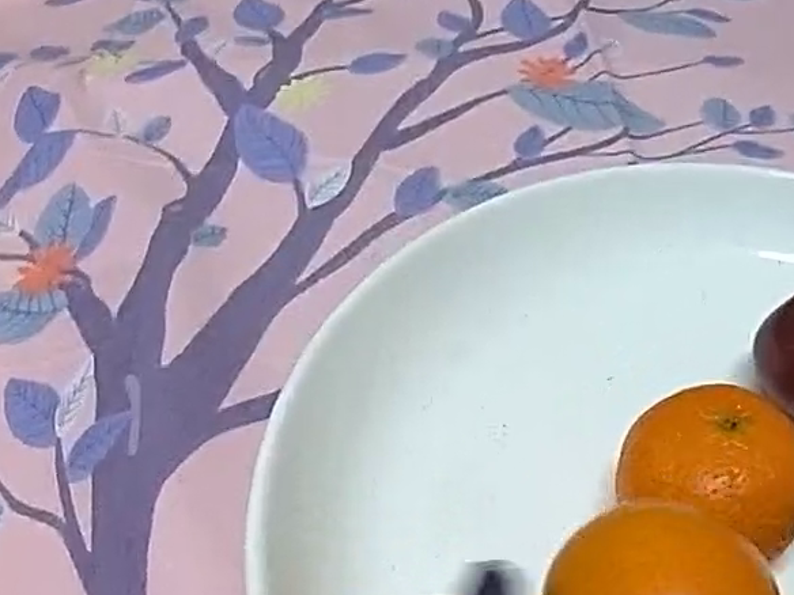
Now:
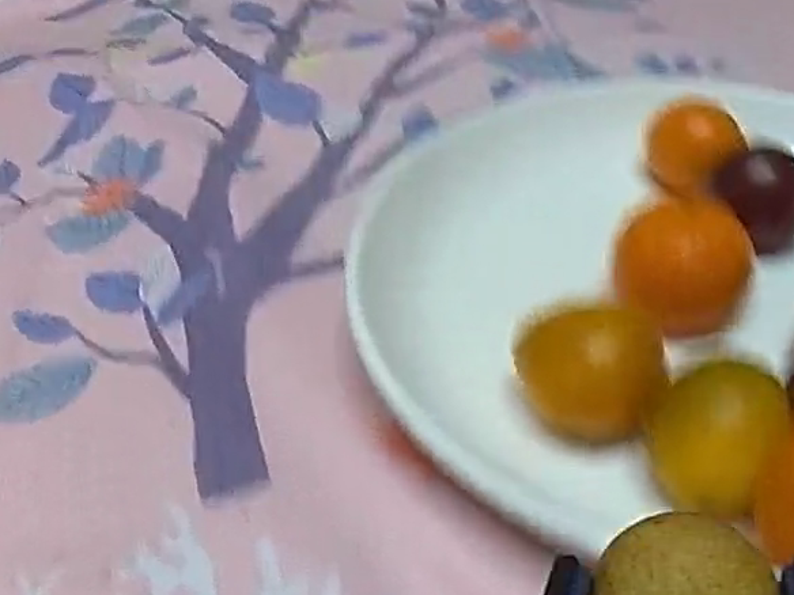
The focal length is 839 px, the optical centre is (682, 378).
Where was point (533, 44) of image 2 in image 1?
[576, 78]
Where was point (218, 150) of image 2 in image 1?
[173, 214]
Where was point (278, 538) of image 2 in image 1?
out of view
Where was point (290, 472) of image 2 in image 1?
out of view
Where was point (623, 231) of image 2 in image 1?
[632, 442]
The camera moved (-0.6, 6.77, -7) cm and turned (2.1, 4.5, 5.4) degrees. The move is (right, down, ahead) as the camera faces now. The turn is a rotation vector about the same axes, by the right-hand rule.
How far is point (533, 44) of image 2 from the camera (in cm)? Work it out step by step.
Match in image 1: (576, 78)
Lens distortion: too large to triangulate
Depth by eye ≈ 42.7 cm
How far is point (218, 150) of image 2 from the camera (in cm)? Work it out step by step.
Match in image 1: (173, 214)
Lens distortion: too large to triangulate
Depth by eye ≈ 31.7 cm
